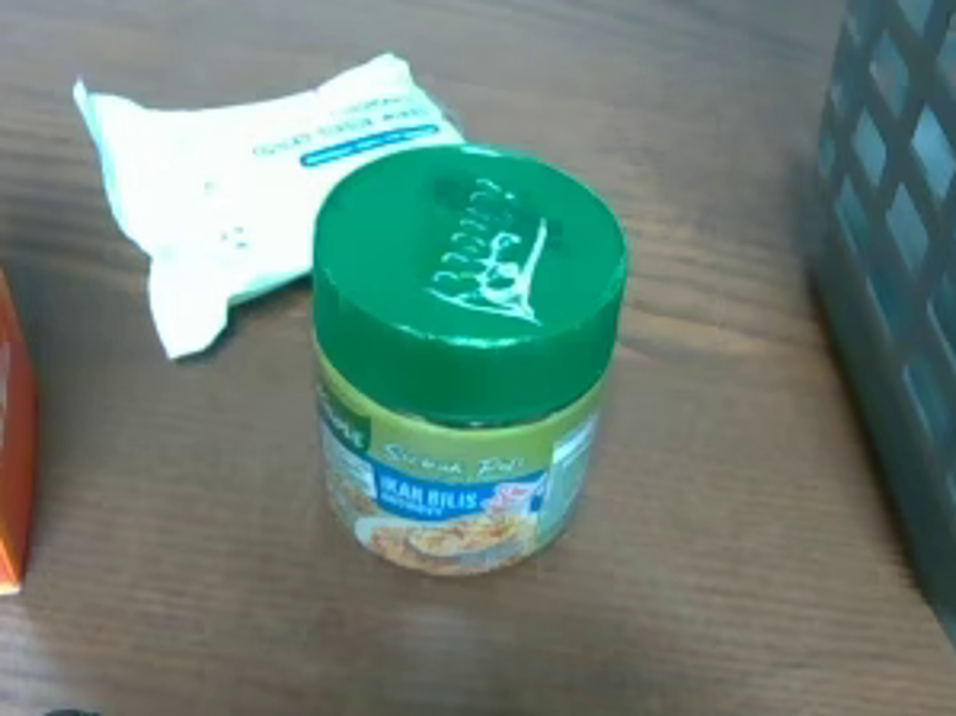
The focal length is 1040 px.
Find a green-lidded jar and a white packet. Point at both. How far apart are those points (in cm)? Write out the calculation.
Green-lidded jar: pixel (468, 241), depth ≈ 21.5 cm
White packet: pixel (219, 177), depth ≈ 28.8 cm
Gap in the image plane ≈ 8.6 cm
Depth gap = 28.8 - 21.5 = 7.3 cm
Distance = √(gap in the image plane² + depth gap²) = √(8.6² + 7.3²) = 11.3 cm
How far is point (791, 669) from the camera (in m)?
0.255
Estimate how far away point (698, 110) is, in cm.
42.4
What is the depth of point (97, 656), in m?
0.227
